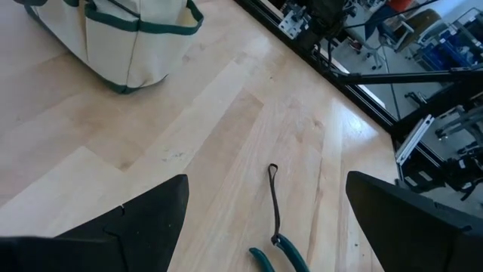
how far do the fingers have to go forward to get to the bag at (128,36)
Give it in centimetres.
14.0 centimetres

Is the bag positioned to the left or right of the gripper in this frame?
left

